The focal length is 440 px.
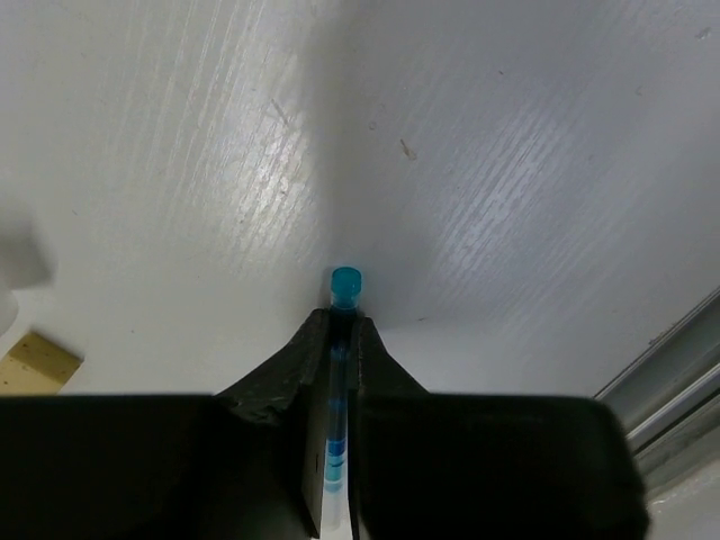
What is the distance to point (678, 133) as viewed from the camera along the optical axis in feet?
0.374

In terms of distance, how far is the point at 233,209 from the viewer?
132 mm

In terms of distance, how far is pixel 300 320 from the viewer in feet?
0.504

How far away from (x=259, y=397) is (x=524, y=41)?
0.100m

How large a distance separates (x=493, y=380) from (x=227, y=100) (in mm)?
130

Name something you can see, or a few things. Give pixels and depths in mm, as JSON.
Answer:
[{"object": "tan eraser block", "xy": [39, 362], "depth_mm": 158}, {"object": "white table", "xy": [506, 135], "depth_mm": 116}]

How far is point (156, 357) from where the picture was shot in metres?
0.167

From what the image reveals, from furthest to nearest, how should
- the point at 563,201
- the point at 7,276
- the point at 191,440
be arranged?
1. the point at 7,276
2. the point at 563,201
3. the point at 191,440

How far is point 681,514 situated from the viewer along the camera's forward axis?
19.2cm

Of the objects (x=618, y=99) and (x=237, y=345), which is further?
(x=237, y=345)

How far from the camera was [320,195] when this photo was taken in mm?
128

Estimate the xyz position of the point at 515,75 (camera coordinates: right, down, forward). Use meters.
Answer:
(0.039, -0.049, 0.109)

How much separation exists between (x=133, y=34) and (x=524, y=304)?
0.445ft

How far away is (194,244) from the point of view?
139 millimetres

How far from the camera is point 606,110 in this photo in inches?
4.40

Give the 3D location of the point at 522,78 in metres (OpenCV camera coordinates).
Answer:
(0.040, -0.049, 0.109)

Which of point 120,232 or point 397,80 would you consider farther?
point 120,232

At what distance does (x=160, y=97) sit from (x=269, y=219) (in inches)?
1.71
